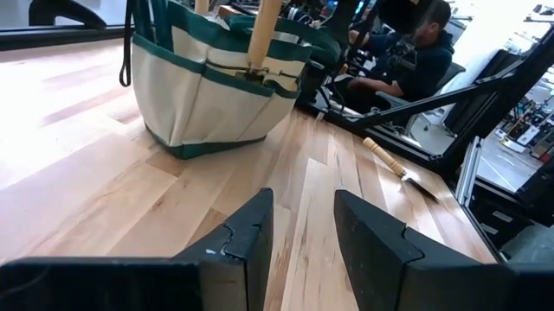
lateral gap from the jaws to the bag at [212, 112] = left: 8.0 cm
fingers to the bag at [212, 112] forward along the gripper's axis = 19.3 cm
